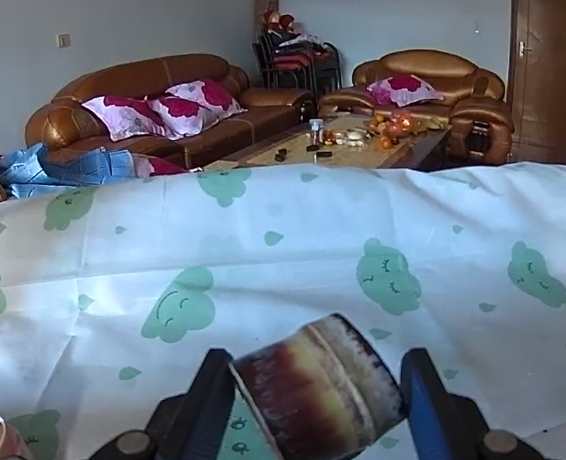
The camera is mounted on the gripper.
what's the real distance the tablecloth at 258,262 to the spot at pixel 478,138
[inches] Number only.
119
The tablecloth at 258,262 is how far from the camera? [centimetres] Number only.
31
